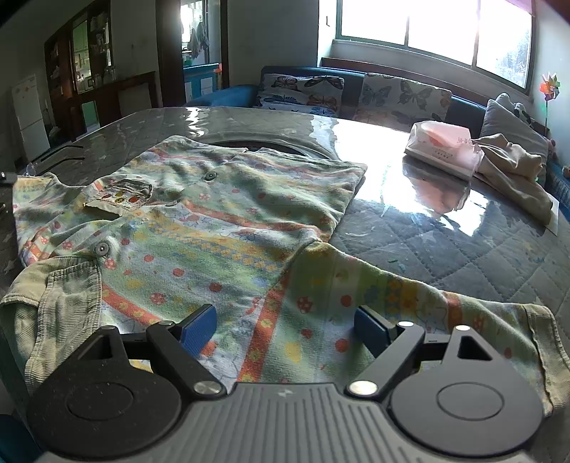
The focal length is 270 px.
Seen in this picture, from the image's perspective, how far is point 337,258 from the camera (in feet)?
0.60

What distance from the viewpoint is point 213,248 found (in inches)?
8.18

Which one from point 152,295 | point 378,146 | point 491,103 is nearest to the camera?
point 152,295

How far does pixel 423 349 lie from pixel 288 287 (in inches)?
4.26

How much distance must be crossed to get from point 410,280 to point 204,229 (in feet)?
0.58

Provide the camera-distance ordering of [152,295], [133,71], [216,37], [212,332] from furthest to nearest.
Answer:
[216,37]
[133,71]
[152,295]
[212,332]

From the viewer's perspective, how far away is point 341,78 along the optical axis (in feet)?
4.98

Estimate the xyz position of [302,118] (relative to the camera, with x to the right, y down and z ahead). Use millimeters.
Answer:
(36, -282, 530)

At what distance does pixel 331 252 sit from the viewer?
18.4 cm

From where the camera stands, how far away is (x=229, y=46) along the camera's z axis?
5.715ft

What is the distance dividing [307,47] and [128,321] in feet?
7.09

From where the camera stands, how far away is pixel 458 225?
0.822ft

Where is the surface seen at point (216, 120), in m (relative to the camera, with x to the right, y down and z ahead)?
(-0.157, -0.284, 0.528)

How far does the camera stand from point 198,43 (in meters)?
3.01

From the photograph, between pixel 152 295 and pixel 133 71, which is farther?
pixel 133 71

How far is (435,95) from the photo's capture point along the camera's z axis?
1.32 m

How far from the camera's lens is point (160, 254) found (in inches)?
7.76

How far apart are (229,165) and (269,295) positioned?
0.717ft

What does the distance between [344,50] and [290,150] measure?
234.1 centimetres

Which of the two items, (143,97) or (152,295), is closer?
(152,295)

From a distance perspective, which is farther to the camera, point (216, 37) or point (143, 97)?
point (216, 37)

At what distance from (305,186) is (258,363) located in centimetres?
21.4

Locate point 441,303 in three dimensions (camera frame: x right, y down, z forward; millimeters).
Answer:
(110, 40, 161)
